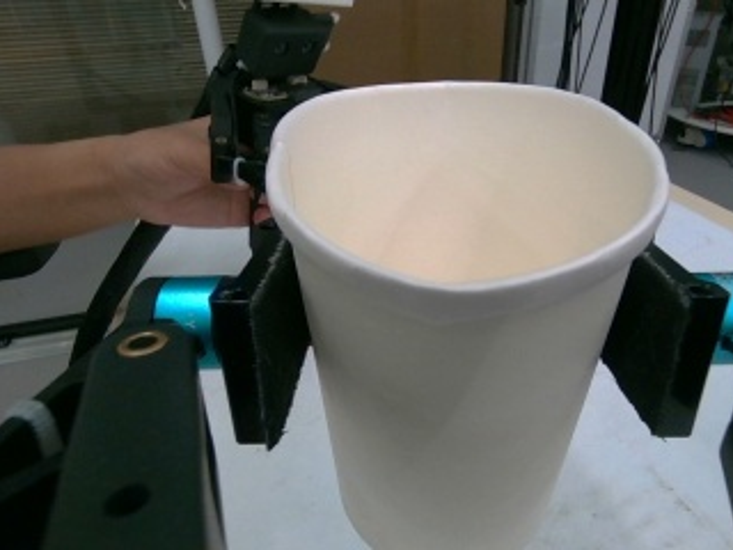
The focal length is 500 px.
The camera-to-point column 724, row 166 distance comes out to 229 centimetres.
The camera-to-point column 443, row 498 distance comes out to 9 centimetres.
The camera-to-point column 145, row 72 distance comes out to 141 centimetres.
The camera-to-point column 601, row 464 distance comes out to 24 centimetres.
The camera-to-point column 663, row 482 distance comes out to 22 centimetres.
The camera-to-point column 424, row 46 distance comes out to 172 centimetres.
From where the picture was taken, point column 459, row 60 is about 178 centimetres away.
